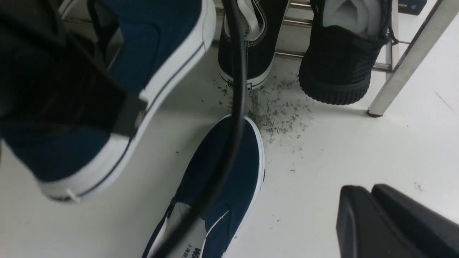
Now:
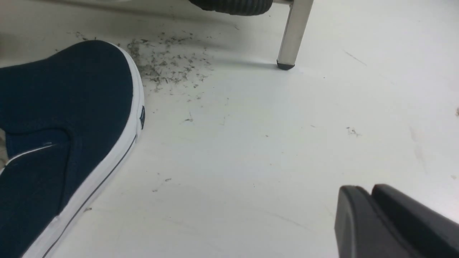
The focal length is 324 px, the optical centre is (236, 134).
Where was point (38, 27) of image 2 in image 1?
[187, 76]
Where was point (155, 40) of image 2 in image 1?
[269, 85]
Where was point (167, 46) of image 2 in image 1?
[278, 93]
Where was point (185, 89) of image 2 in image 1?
[291, 139]
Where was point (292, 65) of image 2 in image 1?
[381, 115]
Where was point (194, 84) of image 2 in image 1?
[298, 135]
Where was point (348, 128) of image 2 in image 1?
[416, 184]
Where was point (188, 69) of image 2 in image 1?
[294, 118]
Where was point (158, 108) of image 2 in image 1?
[272, 158]
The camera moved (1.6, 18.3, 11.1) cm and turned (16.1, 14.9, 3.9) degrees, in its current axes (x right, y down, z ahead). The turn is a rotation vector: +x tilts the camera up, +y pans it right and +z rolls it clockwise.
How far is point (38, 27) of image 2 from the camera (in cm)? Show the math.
In image 1: (187, 76)
Lens distortion: small
Without the rotation = (187, 76) rotated by (-16.1, -14.9, -3.9) degrees = (95, 174)
Disparity in y = 174 - 27 = 147 px
Pixels from centre = 174 - 134 = 40 px
Depth = (focal length × move down - pixels from centre × move ahead) / disparity = (324 × 18.3 - 40 × 11.1) / 147 = (5929.2 - 444) / 147 = 5485.2 / 147 = 37.3 cm
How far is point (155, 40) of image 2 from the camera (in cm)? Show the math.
In image 1: (269, 85)
Lens distortion: small
Without the rotation = (269, 85) rotated by (-16.1, -14.9, -3.9) degrees = (183, 178)
Disparity in y = 178 - 40 = 138 px
Pixels from centre = 178 - 134 = 44 px
Depth = (focal length × move down - pixels from centre × move ahead) / disparity = (324 × 18.3 - 44 × 11.1) / 138 = (5929.2 - 488.4) / 138 = 5440.8 / 138 = 39.4 cm
